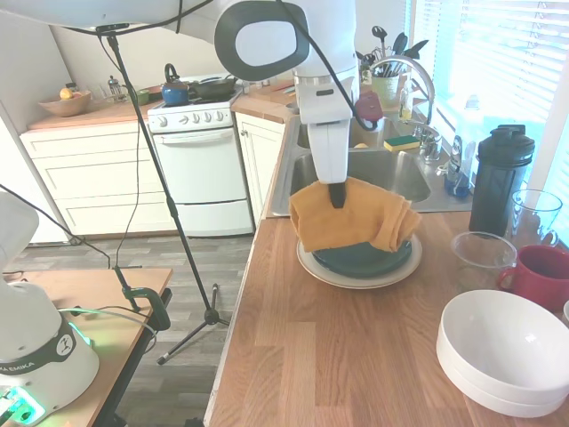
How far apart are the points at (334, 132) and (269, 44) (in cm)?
12.5
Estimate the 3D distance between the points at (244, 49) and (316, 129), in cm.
12.5
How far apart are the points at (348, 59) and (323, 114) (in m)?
0.081
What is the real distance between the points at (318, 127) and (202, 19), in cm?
23.2
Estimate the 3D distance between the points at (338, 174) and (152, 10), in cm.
32.7
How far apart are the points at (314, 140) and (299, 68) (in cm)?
9.5
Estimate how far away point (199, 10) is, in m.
0.477
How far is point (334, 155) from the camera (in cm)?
43.6
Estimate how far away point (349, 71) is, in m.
0.440
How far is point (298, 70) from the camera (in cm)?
44.9
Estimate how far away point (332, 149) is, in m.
0.433
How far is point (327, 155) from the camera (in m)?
0.437
